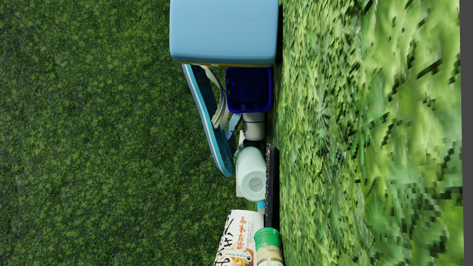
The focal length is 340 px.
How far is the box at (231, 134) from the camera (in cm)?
83.3
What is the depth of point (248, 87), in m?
0.613
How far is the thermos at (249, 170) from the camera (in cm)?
70.6
